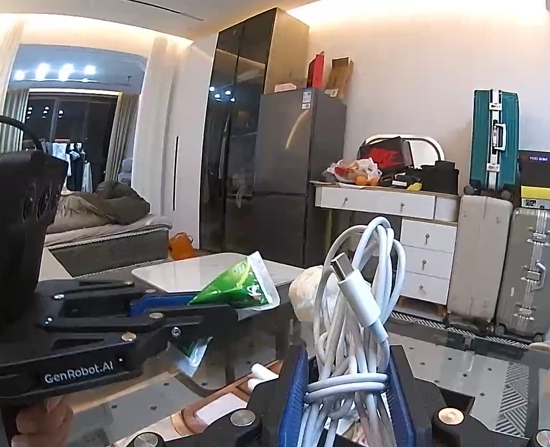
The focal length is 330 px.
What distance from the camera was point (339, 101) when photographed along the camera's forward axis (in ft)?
7.93

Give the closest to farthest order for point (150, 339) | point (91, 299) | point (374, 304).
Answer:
point (374, 304)
point (150, 339)
point (91, 299)

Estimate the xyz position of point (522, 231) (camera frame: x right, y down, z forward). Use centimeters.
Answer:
(124.1, -0.3, 131.8)

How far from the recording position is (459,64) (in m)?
1.90

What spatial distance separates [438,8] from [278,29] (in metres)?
1.33

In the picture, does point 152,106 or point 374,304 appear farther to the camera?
point 152,106

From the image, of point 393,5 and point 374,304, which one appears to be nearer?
point 374,304

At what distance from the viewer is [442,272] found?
5.443 feet

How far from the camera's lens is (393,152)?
211.3 centimetres

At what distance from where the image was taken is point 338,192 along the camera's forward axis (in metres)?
2.09

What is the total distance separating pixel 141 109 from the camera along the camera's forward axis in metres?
3.29

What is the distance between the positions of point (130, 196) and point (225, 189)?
1056 millimetres

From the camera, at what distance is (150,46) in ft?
10.73

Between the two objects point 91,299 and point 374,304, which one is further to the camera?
point 91,299

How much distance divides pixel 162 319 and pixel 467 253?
1771 mm

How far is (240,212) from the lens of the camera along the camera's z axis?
2778 mm

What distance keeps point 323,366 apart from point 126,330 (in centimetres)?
9.2

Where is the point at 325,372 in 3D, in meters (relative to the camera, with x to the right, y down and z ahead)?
(0.016, 0.051, 0.103)

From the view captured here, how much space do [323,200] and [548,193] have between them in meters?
1.42

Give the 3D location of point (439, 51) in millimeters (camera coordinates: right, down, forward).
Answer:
(1128, -1351, 1986)

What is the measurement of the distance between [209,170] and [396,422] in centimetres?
312.3

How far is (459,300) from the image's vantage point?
1.58 meters

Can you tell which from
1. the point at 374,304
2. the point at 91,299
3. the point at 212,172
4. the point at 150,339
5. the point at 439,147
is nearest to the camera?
the point at 374,304
